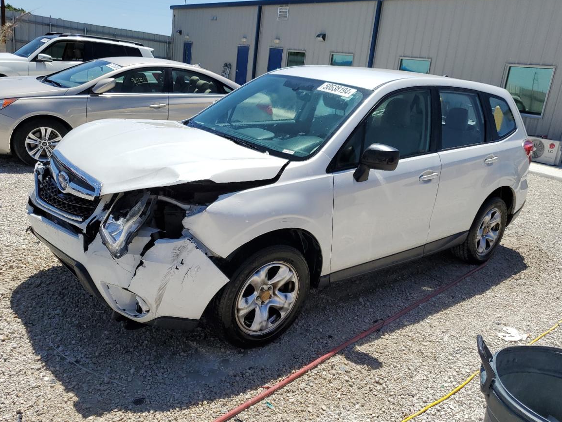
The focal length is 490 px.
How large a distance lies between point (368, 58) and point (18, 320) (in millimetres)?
15332

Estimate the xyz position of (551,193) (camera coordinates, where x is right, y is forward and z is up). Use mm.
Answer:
(4950, 8975, 326)

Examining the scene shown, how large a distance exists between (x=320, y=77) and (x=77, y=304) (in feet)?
8.51

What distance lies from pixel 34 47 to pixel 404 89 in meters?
9.72

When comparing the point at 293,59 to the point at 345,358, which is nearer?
the point at 345,358

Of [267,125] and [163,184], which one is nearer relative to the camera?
[163,184]

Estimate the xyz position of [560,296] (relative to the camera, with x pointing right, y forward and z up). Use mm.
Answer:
(2686, 4701, -815)

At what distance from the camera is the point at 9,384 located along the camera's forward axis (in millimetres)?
2717

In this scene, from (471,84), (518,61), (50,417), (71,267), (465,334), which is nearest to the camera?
(50,417)

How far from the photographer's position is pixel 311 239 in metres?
3.34

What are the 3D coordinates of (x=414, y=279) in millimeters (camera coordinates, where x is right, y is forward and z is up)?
(1290, 4741, -661)

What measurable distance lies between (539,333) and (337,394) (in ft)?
6.64

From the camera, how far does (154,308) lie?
2781mm

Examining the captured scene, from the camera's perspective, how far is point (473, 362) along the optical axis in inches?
136

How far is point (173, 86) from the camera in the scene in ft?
25.0

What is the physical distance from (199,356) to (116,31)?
2487 cm

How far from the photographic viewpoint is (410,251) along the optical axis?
414 cm

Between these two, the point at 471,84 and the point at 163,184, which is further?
the point at 471,84

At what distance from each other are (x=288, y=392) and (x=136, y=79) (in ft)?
19.0

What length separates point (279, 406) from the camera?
280 centimetres

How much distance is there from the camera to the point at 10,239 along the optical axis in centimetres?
439

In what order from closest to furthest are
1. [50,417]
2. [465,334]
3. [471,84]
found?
[50,417]
[465,334]
[471,84]

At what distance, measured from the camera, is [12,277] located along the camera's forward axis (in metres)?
3.80
